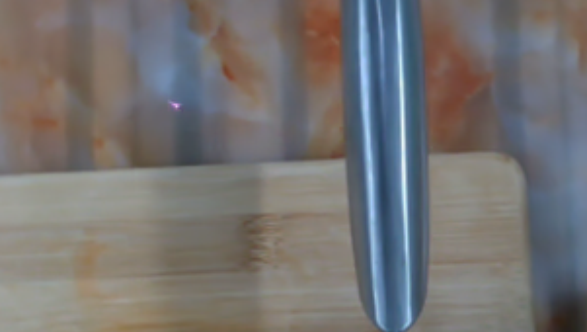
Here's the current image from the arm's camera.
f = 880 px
the spot at (x=78, y=206) camera range = 13 inches.
range the spot at (x=92, y=92) to the wooden cutting board near (x=12, y=276) = 3 inches.
depth reading for the wooden cutting board near (x=12, y=276) = 13 inches.
the spot at (x=336, y=24) z distance from camera = 13 inches.
the spot at (x=90, y=254)–the spot at (x=480, y=143) distance = 6 inches.
sensor-to-spot at (x=90, y=254) distance = 13 inches.
distance camera to the spot at (x=480, y=143) = 13 inches.
the spot at (x=78, y=206)–the spot at (x=211, y=206) distance = 2 inches.
